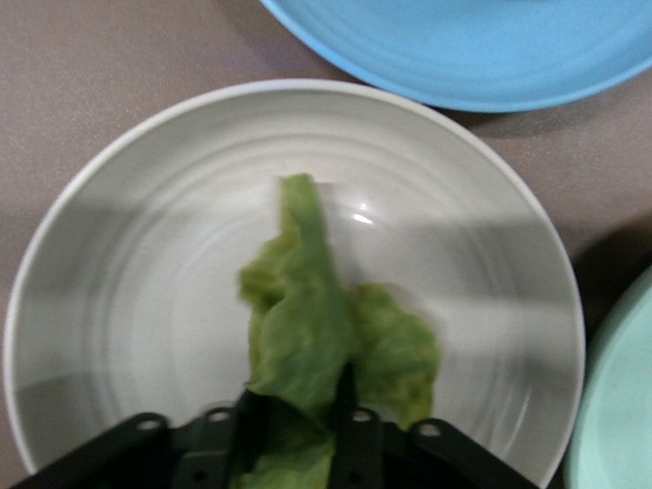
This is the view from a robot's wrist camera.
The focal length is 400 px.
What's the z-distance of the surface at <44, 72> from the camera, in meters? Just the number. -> 0.141
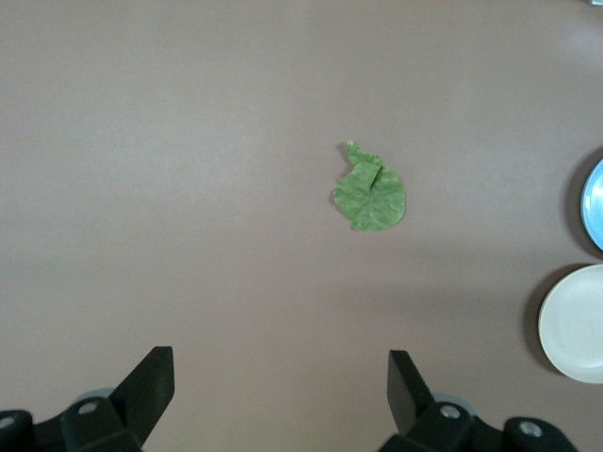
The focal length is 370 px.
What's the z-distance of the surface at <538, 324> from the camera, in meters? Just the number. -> 0.600
